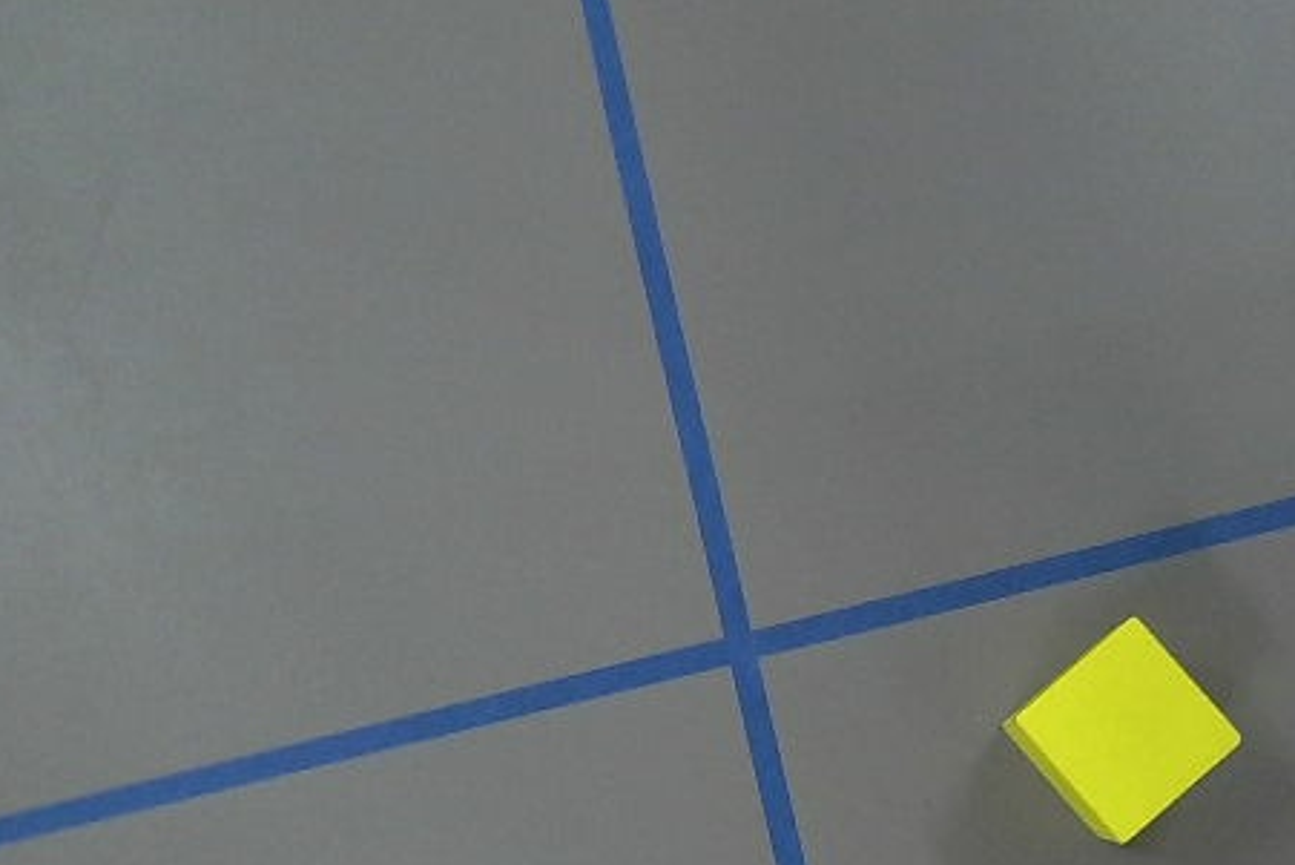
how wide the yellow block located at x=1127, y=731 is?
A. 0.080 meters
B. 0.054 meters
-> B.
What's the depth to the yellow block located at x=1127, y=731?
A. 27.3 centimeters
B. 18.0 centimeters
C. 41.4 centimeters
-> C.
